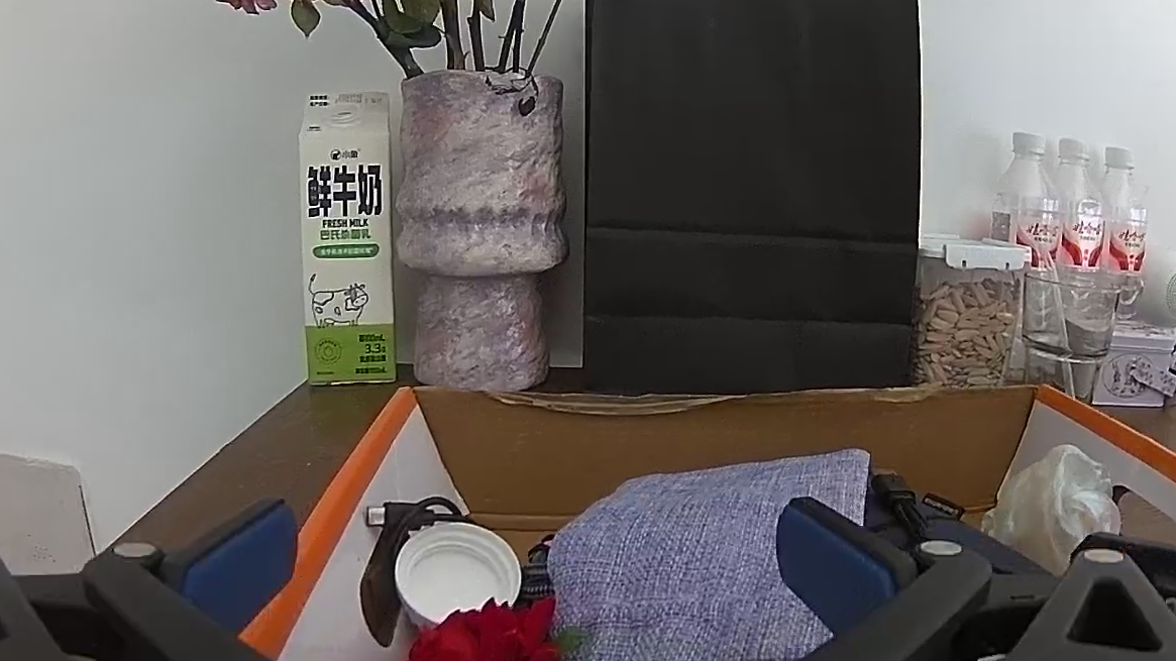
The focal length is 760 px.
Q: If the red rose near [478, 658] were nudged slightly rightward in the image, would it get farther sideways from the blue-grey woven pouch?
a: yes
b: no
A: b
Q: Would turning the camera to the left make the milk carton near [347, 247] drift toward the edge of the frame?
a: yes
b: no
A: b
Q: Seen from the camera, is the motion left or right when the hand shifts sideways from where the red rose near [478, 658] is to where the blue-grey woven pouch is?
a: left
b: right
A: b
